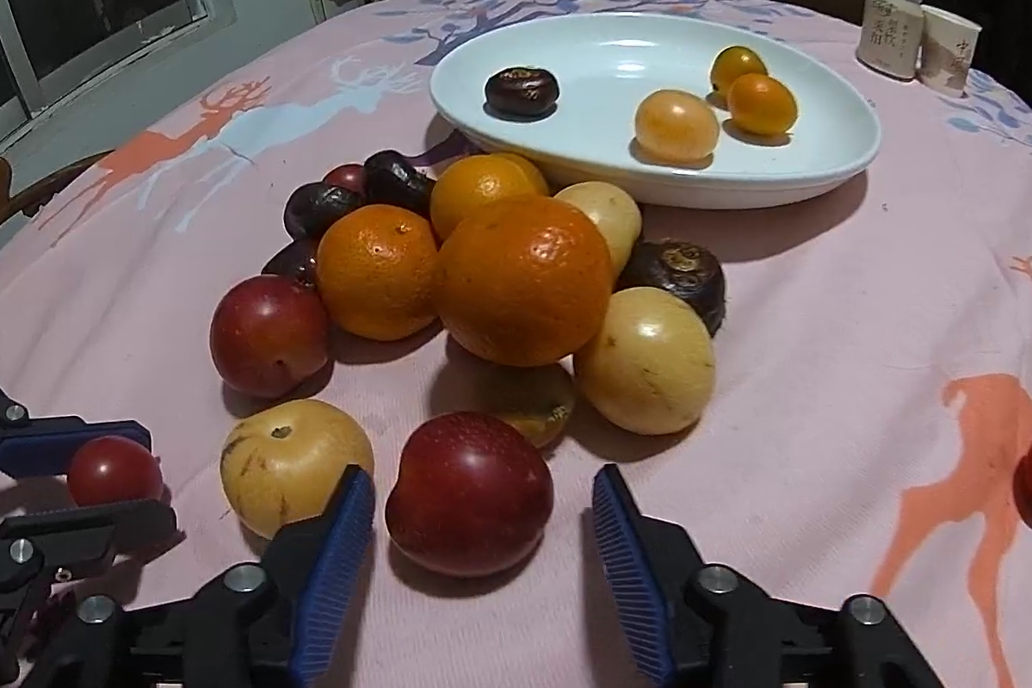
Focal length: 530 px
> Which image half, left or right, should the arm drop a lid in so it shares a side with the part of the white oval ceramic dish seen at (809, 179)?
Right.
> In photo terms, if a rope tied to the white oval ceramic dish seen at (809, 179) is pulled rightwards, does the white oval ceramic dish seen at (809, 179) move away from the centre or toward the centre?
Away from the centre.
